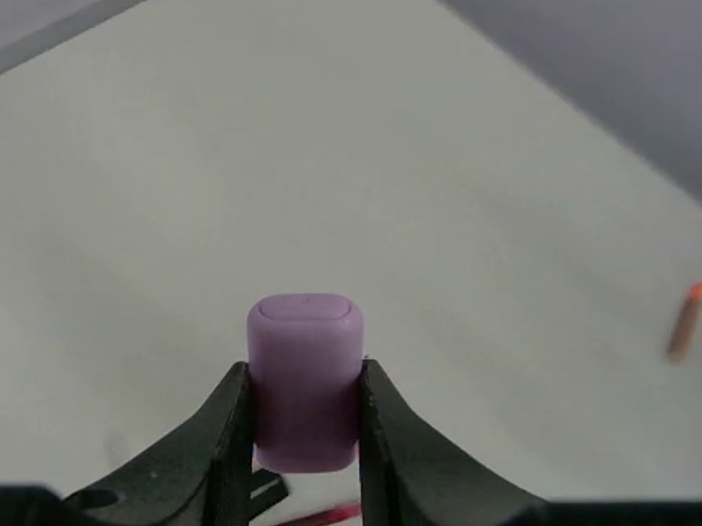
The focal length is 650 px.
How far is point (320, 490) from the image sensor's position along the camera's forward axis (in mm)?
428

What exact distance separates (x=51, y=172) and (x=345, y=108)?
26.9 cm

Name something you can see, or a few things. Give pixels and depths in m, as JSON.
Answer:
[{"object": "stubby light purple cap", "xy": [304, 376], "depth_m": 0.128}]

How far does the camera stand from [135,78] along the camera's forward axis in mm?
552

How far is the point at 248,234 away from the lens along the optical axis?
1.669 feet

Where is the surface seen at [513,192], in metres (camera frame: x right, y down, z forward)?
(0.154, -0.067, 0.628)

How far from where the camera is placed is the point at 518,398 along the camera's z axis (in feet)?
1.692

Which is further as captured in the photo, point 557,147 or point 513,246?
point 557,147

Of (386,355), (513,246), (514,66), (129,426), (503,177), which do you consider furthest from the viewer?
(514,66)

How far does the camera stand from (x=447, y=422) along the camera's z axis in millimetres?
484

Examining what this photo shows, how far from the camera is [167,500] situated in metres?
0.072

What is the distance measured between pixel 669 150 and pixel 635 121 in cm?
5.2

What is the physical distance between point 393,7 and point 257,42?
174mm

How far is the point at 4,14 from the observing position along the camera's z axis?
520 millimetres

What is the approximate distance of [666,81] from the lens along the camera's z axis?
2.376 feet

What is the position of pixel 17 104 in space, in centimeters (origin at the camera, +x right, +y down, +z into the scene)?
(-26.6, -12.6, 50.1)

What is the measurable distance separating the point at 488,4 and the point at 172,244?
20.20 inches

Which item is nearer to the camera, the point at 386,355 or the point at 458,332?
the point at 386,355
